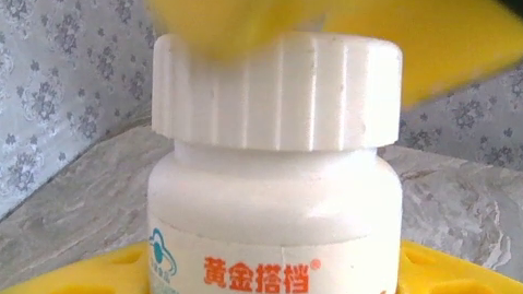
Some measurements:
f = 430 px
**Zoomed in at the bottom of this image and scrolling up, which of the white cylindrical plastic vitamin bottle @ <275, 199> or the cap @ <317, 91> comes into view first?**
The white cylindrical plastic vitamin bottle

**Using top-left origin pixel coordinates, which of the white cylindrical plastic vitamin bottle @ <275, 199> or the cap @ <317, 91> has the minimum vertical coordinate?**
The cap

